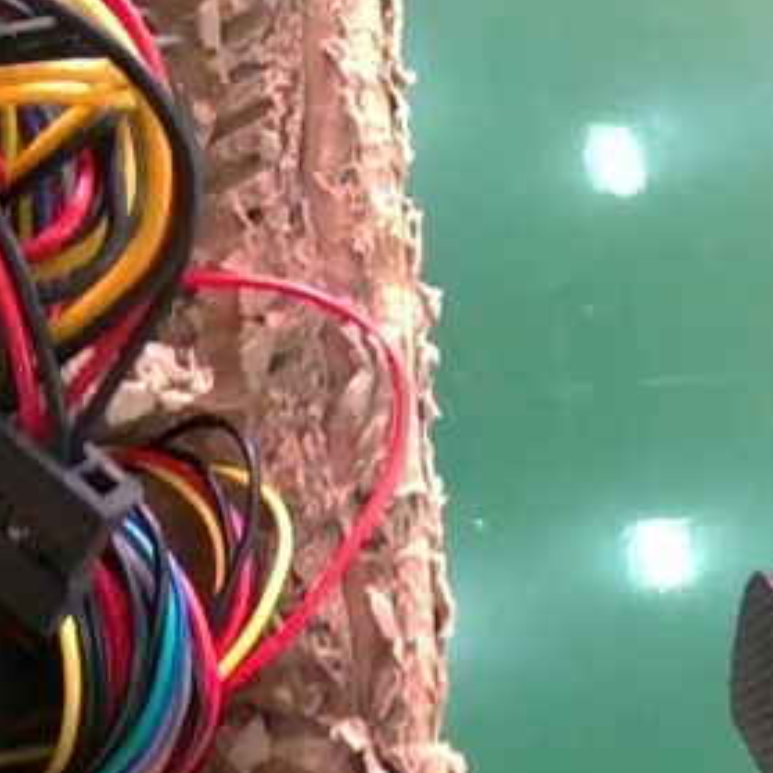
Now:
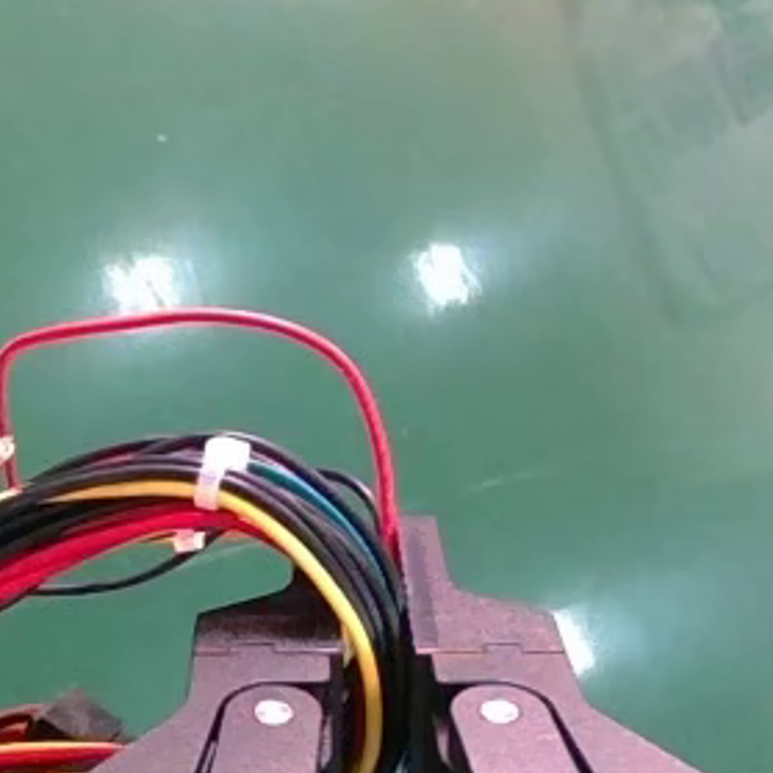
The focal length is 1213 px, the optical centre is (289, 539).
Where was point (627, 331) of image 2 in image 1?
out of view
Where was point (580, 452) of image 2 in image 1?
[750, 365]
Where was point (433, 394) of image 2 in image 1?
[612, 277]
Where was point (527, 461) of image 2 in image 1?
[695, 364]
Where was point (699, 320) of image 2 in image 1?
out of view
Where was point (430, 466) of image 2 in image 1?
[595, 352]
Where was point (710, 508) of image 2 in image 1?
out of view
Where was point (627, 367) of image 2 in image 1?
out of view
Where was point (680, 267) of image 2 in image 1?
out of view
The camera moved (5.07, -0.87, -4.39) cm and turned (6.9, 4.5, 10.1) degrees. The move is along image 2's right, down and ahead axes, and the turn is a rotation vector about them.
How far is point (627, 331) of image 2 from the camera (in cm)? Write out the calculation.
Match in image 1: out of view, so can't triangulate
Estimated depth ≈ 227.9 cm
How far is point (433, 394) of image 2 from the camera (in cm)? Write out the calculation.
Match in image 1: (612, 277)
Lens distortion: small
With the camera's turn undone = (612, 277) rotated by (-6.9, -4.5, -10.1) degrees = (471, 387)
Disparity in x = 471 - 433 = 38 px
Pixels from centre = 471 - 289 = 182 px
Depth = (focal length * move right - pixels from centre * move ahead) / disparity = (1213 * 5.07 - 182 * (-4.39)) / 38 = (6149.91 - (-798.98)) / 38 = 6948.89 / 38 = 182.9 cm
